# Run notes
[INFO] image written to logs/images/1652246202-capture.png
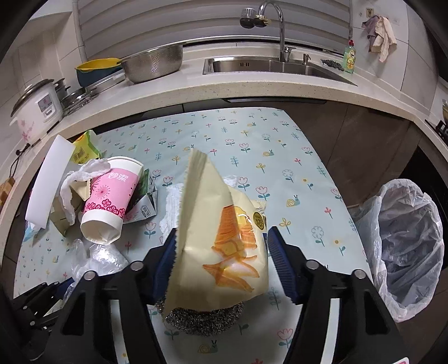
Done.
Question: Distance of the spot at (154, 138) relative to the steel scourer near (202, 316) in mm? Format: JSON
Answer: {"result_mm": 332}

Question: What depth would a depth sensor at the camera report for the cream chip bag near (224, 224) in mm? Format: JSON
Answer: {"result_mm": 102}

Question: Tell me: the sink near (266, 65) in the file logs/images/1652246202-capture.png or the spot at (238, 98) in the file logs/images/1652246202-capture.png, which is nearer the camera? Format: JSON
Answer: {"result": "spot at (238, 98) in the file logs/images/1652246202-capture.png"}

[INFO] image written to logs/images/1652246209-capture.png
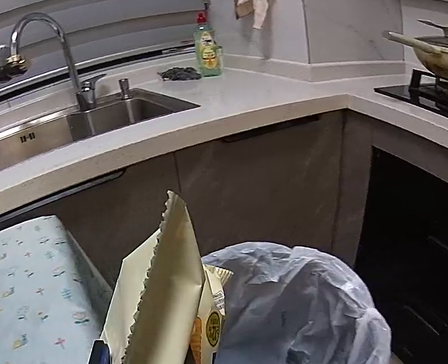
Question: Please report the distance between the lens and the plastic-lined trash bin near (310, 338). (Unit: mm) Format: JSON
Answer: {"result_mm": 424}

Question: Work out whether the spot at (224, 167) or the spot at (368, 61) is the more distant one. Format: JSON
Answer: {"result": "spot at (368, 61)"}

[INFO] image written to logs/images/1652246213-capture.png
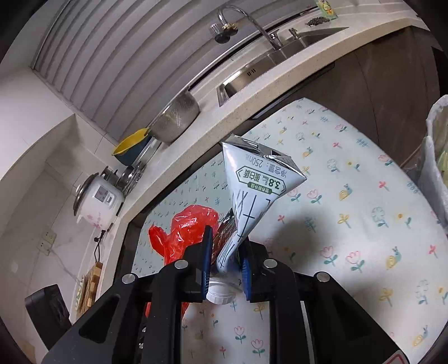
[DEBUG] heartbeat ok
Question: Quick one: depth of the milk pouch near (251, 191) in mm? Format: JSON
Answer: {"result_mm": 75}

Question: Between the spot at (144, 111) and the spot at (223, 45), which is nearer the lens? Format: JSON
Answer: {"result": "spot at (223, 45)"}

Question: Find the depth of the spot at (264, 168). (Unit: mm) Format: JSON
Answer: {"result_mm": 80}

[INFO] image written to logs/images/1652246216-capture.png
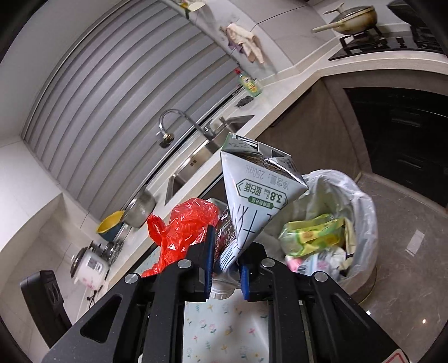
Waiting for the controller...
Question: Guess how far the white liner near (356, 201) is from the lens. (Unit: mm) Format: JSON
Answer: {"result_mm": 229}

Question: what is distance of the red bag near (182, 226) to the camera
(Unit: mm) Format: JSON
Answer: {"result_mm": 140}

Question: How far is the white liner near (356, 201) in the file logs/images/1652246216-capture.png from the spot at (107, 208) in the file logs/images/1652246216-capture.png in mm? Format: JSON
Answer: {"result_mm": 1511}

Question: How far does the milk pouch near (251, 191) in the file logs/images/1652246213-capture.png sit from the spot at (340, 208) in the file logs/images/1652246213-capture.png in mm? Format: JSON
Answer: {"result_mm": 148}

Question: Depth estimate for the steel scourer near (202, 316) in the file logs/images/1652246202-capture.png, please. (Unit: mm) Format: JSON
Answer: {"result_mm": 106}

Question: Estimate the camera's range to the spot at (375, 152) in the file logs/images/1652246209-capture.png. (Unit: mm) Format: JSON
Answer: {"result_mm": 876}

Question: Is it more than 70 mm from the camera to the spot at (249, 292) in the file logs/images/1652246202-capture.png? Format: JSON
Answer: {"result": true}

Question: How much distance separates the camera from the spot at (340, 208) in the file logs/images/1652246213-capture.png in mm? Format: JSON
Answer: {"result_mm": 163}

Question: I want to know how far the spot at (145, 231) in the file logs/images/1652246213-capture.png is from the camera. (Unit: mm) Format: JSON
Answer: {"result_mm": 558}

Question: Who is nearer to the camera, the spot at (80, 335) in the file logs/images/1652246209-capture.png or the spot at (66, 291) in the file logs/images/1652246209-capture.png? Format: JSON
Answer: {"result": "spot at (80, 335) in the file logs/images/1652246209-capture.png"}

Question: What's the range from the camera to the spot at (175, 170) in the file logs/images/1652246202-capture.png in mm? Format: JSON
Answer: {"result_mm": 263}

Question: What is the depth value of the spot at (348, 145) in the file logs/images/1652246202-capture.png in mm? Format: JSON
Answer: {"result_mm": 535}

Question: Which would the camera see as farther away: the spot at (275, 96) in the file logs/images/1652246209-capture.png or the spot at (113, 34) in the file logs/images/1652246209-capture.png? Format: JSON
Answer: {"result": "spot at (113, 34) in the file logs/images/1652246209-capture.png"}

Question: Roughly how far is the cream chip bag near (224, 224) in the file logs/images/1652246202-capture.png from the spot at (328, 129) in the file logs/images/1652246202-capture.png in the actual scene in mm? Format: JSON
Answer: {"result_mm": 552}

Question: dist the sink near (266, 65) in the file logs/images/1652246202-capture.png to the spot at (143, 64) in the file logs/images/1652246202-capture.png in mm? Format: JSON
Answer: {"result_mm": 594}

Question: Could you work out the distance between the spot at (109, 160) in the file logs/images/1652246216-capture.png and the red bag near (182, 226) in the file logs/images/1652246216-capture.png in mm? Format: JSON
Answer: {"result_mm": 1249}

